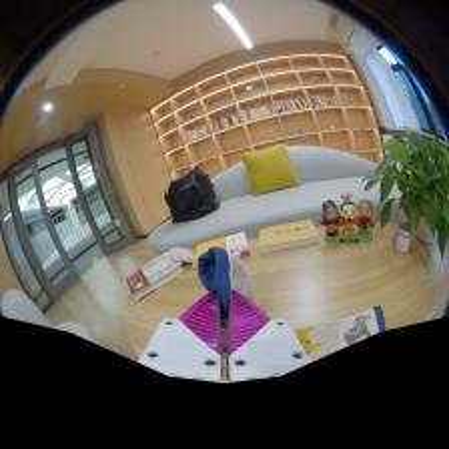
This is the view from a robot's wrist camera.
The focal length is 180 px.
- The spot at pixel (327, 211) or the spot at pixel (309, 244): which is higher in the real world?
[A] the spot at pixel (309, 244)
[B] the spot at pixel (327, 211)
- B
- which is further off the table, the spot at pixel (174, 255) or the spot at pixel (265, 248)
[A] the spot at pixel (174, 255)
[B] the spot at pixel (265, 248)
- A
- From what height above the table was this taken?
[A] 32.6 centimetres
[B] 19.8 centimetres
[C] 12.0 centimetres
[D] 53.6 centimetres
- A
